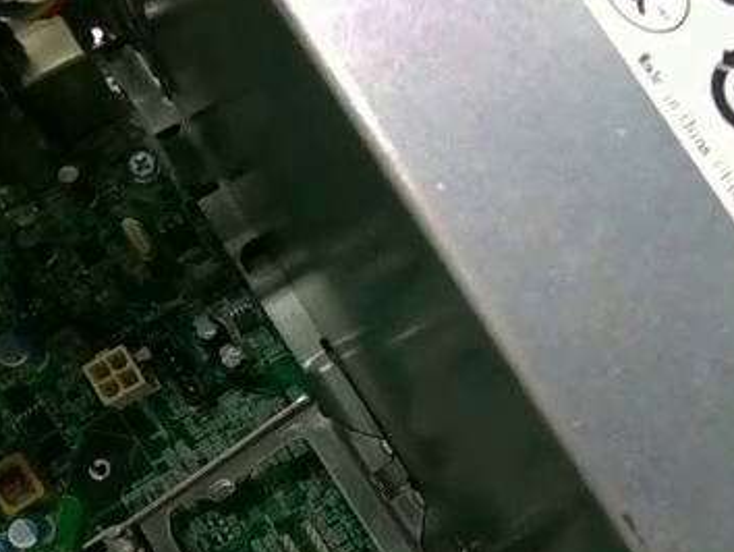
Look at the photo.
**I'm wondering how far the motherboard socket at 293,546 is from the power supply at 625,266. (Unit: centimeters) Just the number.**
14.8

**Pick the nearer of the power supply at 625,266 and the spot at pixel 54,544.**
power supply at 625,266

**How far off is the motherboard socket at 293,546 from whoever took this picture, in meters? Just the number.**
0.185

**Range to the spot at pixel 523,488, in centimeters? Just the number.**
7.4

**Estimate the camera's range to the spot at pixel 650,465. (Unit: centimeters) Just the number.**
5.2

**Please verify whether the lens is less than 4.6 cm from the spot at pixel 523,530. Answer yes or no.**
no

